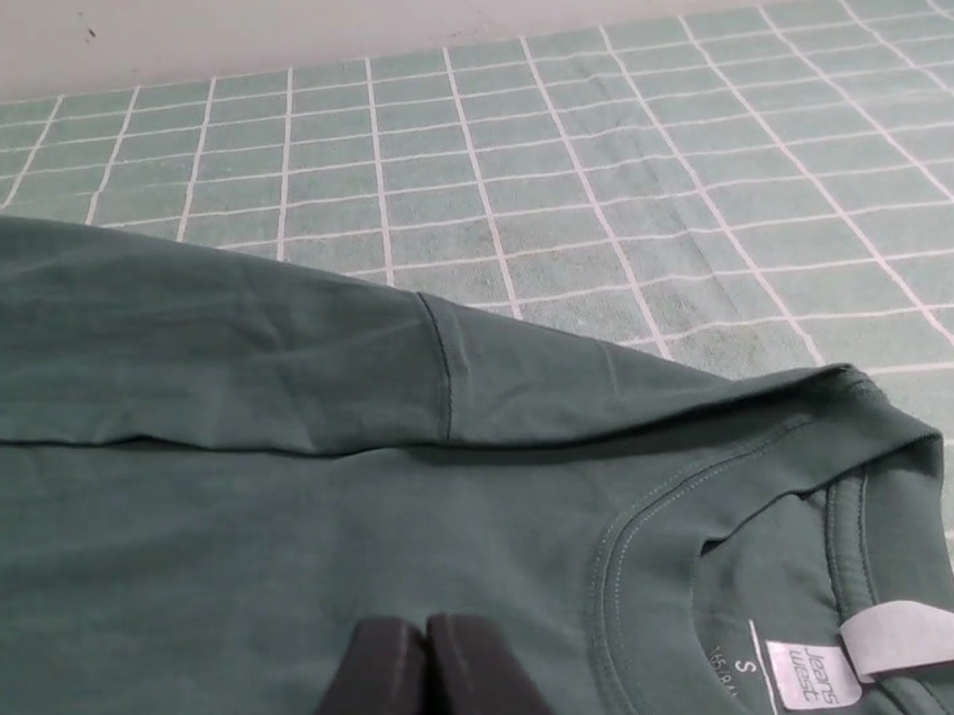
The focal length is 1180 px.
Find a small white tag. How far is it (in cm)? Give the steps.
Position in the image: (817, 684)
Edges: (773, 676), (853, 670)
Span in the image = √((853 − 773)² + (676 − 670)²) = 80 px
True span ≈ 2.0 cm
Depth = focal length × true span ÷ span in the image = 1180 × 2.0 ÷ 80 = 29.5 cm
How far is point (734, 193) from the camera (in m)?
0.536
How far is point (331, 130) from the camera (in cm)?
64.9
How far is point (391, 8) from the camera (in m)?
0.730
